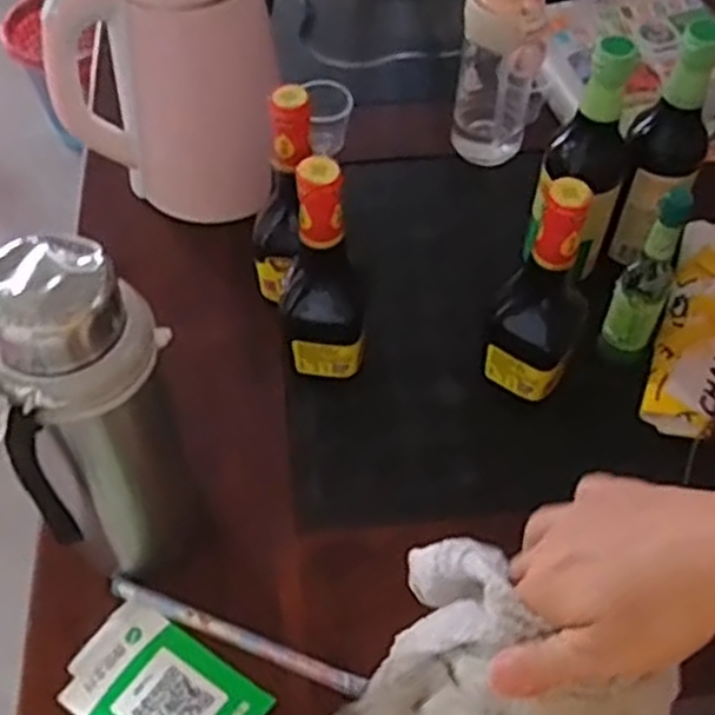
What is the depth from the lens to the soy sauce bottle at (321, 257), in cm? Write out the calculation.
Opposite edges: (323, 155), (321, 379)
Physical size across the view ≈ 16.9 cm
Size in pixels = sqrt((323 - 321)^2 + (379 - 155)^2) = 224 px
Focal length ≈ 880 px
Depth = focal length * physical size / size in pixels = 880 * 16.9 / 224 = 66.4 cm
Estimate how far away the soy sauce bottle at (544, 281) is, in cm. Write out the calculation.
Opposite edges: (590, 189), (505, 391)
Physical size across the view ≈ 16.3 cm
Size in pixels = sqrt((590 - 505)^2 + (391 - 189)^2) = 219 px
Depth = focal length * physical size / size in pixels = 880 * 16.3 / 219 = 65.5 cm
